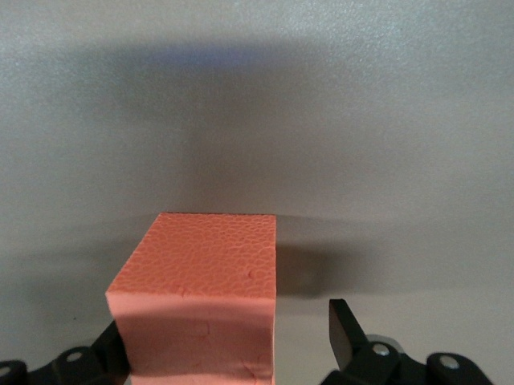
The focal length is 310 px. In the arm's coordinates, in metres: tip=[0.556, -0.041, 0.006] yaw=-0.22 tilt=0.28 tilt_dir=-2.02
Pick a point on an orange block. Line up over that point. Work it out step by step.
Orange block: pixel (191, 297)
Where the gripper would land: (238, 306)
Error right in the image ≈ -0.010 m
Error up in the image ≈ 0.043 m
Image right, in the arm's axes = (cos(yaw), sin(yaw)) = (cos(-0.22), sin(-0.22)) = (0.976, -0.218)
Image up, in the arm's axes = (-sin(yaw), cos(yaw)) = (0.218, 0.976)
Move = error right × image right + error up × image up = -0.010 × (0.976, -0.218) + 0.043 × (0.218, 0.976) = (0.000, 0.044) m
Goal = tip + move = (0.556, -0.041) + (0.000, 0.044) = (0.556, 0.003) m
Distance to move = √(0.000² + 0.044²) = 0.044 m
Already lined up (within 0.02 m)? 0.044 ≥ 0.02, so no
